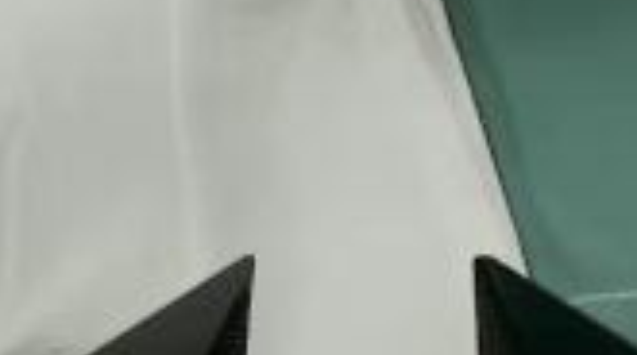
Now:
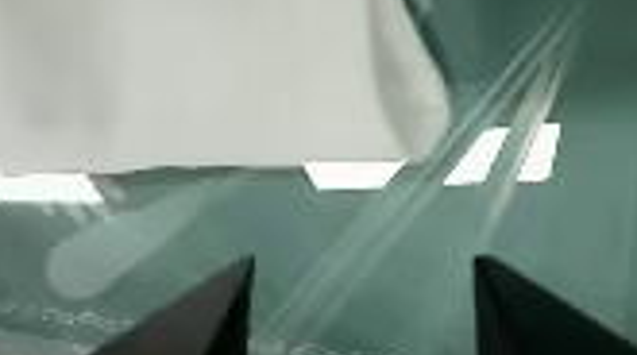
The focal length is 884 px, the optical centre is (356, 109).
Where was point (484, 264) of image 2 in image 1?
on the gripper
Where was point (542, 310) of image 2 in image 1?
on the gripper
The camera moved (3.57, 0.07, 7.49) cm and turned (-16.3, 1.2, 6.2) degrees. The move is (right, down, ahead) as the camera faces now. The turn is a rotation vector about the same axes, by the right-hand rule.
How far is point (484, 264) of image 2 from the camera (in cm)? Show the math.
Same point in image 1: it moves with the camera, so can't triangulate
Depth ≈ 18.9 cm
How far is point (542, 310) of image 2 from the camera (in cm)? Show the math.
Same point in image 1: it moves with the camera, so can't triangulate
Depth ≈ 16.2 cm
